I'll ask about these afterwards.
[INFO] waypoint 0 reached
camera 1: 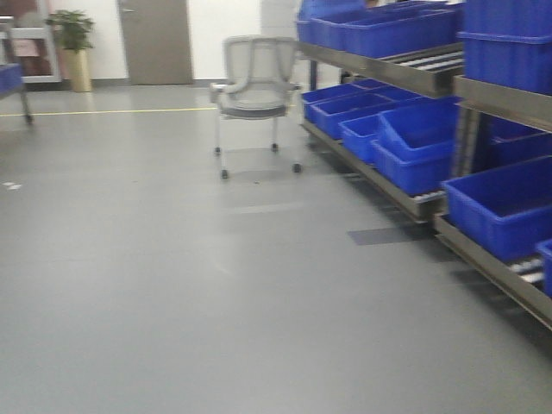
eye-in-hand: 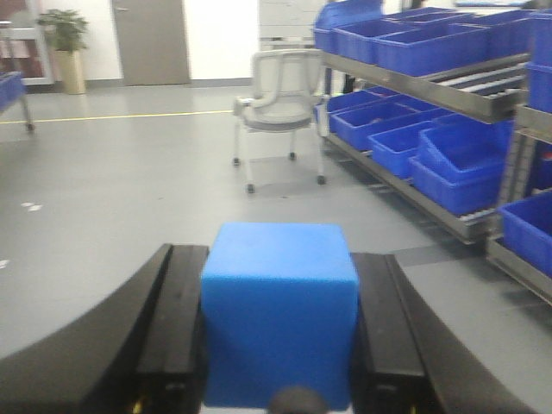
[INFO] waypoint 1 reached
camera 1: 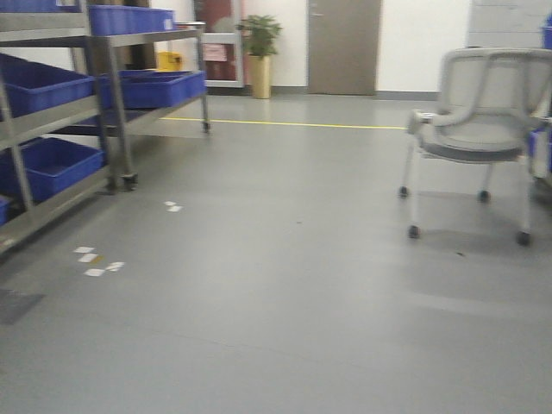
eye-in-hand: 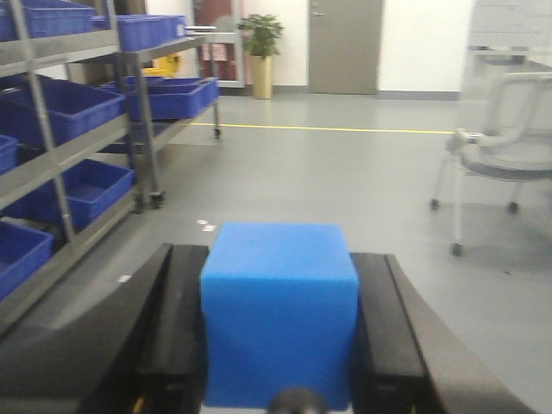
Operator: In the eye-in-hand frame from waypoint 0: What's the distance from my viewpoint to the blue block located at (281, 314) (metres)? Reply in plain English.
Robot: The blue block located at (281, 314) appears at a camera distance of 0.09 metres.
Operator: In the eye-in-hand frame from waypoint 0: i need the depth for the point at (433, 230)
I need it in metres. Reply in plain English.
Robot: The point at (433, 230) lies at roughly 2.15 metres from the camera.
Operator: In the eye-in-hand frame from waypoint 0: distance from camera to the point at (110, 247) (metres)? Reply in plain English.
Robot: The distance from the camera to the point at (110, 247) comes out to 2.06 metres.
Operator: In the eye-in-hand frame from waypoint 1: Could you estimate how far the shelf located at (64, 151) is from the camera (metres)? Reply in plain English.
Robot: Seen from the camera, the shelf located at (64, 151) lies at a depth of 1.80 metres.
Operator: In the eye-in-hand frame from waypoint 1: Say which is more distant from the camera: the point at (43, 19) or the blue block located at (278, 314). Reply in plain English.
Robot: Looking at the point at (43, 19) and the blue block located at (278, 314), the one further back is the point at (43, 19).
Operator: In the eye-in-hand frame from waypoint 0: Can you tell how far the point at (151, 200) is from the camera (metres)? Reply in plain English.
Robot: Seen from the camera, the point at (151, 200) lies at a depth of 2.50 metres.
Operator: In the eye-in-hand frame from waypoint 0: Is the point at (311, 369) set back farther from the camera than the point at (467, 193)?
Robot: no
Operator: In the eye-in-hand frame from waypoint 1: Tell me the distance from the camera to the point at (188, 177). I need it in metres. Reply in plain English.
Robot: The z-distance from the camera to the point at (188, 177) is 2.92 metres.
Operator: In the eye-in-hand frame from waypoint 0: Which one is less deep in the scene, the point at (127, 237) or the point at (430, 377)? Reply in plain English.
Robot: Comparing how far the point at (127, 237) and the point at (430, 377) are from the camera, the nearer is the point at (430, 377).
